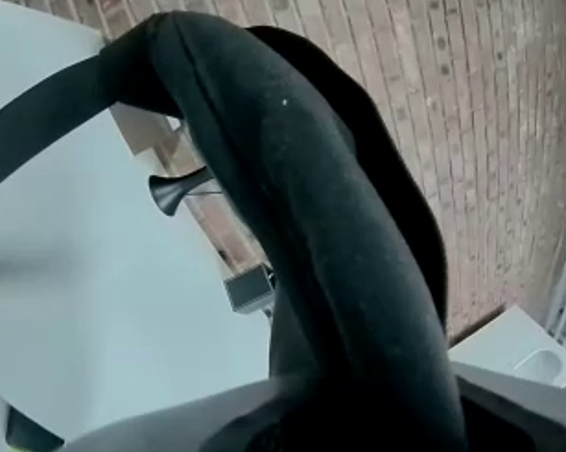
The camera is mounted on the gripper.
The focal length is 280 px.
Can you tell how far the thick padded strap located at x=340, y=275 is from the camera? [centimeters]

Depth: 7.1 cm.

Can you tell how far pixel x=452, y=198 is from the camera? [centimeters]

Depth: 88.9 cm.

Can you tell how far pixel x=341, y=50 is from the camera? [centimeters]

Depth: 63.2 cm.

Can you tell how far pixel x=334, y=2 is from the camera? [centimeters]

Depth: 57.3 cm.

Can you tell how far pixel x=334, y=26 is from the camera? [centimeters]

Depth: 60.2 cm.

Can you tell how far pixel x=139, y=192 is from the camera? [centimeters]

Depth: 55.2 cm.

